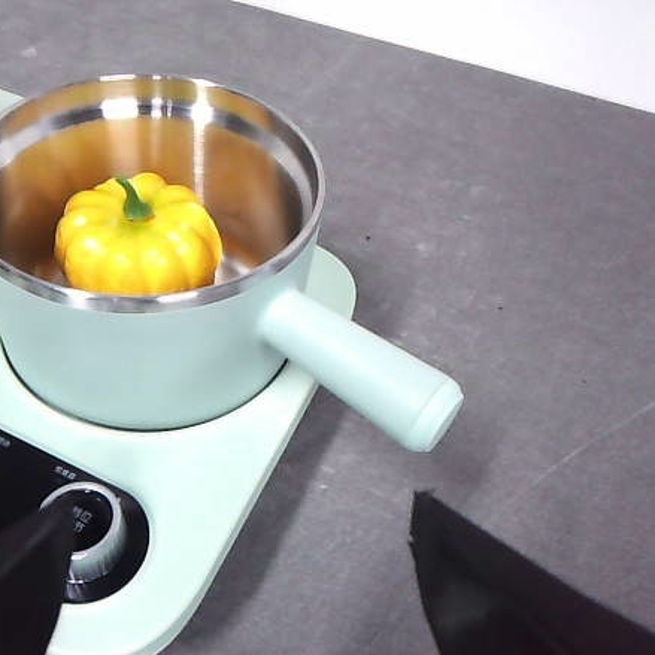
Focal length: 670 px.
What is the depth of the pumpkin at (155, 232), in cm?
32.7
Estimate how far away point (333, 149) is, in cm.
55.8
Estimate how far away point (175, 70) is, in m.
0.629
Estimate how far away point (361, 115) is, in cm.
59.2
